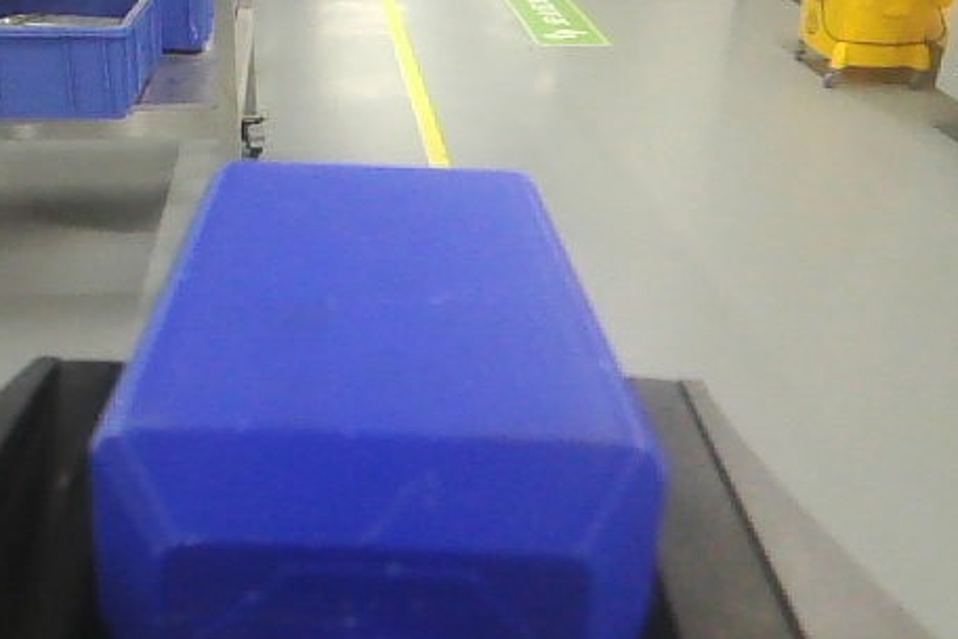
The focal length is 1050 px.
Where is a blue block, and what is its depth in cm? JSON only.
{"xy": [377, 463], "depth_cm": 7.6}
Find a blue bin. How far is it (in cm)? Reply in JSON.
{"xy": [5, 72], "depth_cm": 180.3}
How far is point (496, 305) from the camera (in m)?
0.094
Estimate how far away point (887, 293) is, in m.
2.128
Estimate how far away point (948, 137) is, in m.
2.862
